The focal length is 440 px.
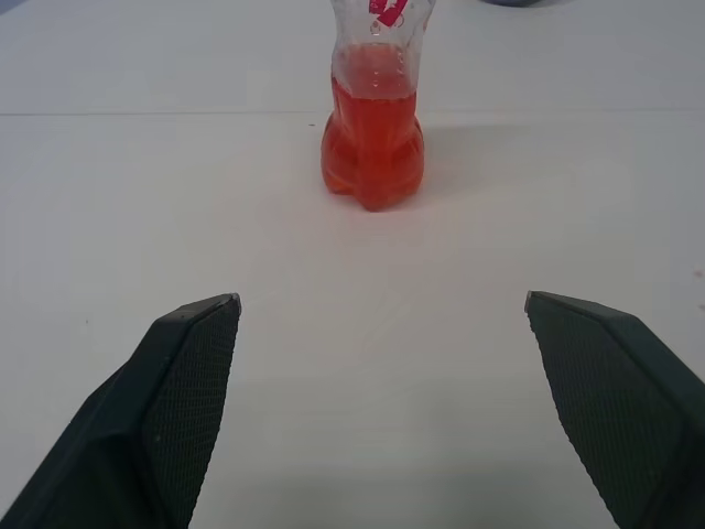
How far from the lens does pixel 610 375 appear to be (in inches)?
2.82

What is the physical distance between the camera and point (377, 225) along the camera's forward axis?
0.765 ft

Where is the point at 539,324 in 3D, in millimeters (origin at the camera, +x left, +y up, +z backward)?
(-43, -13, -99)

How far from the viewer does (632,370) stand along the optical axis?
67 millimetres

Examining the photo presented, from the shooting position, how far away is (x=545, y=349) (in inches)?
3.76

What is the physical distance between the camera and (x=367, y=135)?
21.3 centimetres

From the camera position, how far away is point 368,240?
0.740 feet

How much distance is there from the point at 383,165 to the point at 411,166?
0.059 ft

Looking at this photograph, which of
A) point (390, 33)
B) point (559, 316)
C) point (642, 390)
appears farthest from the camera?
point (390, 33)

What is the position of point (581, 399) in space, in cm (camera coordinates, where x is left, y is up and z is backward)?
(-4.2, -2.5, -8.0)

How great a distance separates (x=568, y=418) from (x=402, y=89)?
163 mm

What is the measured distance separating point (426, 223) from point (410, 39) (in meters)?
0.090

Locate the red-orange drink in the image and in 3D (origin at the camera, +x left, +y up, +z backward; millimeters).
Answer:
(373, 150), at (-11, 59, -218)

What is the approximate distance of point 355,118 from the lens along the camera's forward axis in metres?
0.208

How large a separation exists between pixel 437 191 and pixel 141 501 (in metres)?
0.218

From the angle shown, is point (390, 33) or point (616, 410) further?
point (390, 33)

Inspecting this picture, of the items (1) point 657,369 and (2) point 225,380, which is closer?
(1) point 657,369

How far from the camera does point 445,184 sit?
25.3 centimetres
